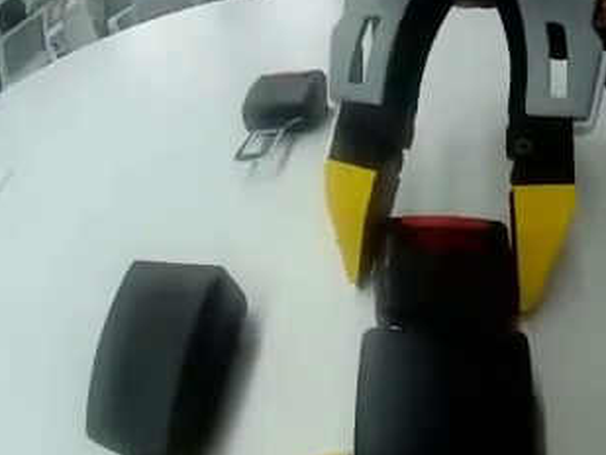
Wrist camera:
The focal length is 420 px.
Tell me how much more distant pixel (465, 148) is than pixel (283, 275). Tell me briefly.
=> It's 3.7 centimetres farther away.
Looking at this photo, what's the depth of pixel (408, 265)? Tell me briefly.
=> 14.1 centimetres from the camera.
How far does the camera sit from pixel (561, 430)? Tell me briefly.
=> The depth is 10.5 centimetres.
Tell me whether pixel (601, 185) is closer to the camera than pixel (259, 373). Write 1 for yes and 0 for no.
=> 0
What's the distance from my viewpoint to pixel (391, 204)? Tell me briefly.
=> It's 17.0 centimetres away.
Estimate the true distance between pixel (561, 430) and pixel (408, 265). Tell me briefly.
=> My estimate is 7.9 centimetres.
